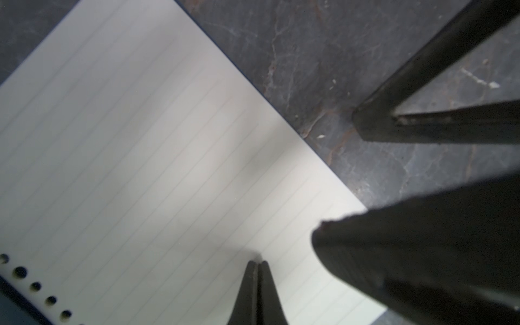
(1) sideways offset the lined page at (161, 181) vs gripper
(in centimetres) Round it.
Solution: 5 cm to the left
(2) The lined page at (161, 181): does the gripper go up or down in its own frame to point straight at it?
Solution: up
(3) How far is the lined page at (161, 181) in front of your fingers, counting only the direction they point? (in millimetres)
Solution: 17 mm
